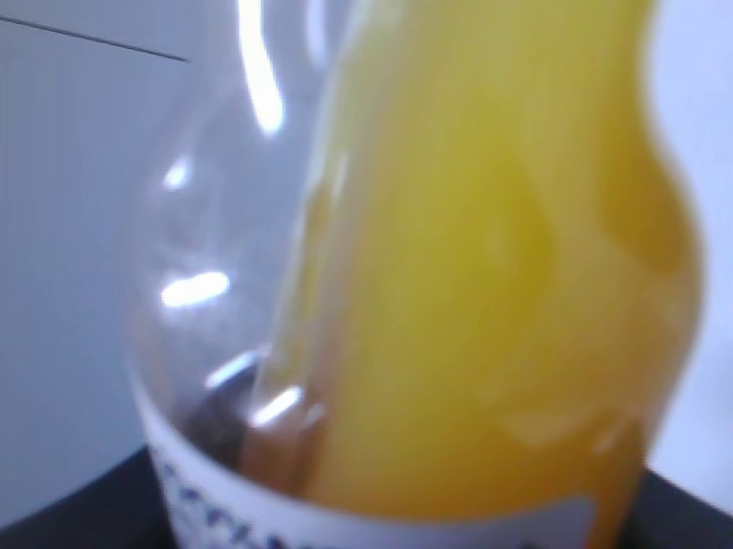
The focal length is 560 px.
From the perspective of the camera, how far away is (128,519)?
0.07 metres

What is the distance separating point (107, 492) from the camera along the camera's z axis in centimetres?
7.2

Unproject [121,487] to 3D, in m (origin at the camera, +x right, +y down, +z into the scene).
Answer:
(-0.032, 0.030, 0.074)

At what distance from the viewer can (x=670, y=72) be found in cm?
19.8

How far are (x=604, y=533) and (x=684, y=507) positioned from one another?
0.038 feet

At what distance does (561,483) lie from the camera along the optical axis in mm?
81

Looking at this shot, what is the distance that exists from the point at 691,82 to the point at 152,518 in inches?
7.89

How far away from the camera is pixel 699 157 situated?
0.18 metres

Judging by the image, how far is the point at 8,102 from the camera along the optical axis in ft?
1.09

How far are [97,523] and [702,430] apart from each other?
0.540 feet

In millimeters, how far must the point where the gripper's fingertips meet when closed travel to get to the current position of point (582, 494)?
52

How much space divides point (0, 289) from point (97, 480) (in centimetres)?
30.6

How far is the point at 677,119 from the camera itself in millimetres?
192

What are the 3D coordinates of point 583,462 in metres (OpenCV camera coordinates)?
(0.031, 0.029, 0.081)

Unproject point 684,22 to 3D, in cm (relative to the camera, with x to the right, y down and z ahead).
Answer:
(10.8, -8.1, 19.4)

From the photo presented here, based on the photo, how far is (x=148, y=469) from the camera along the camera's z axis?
7.9 cm

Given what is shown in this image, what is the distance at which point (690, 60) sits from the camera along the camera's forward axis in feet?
0.62

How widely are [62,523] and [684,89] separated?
0.683ft
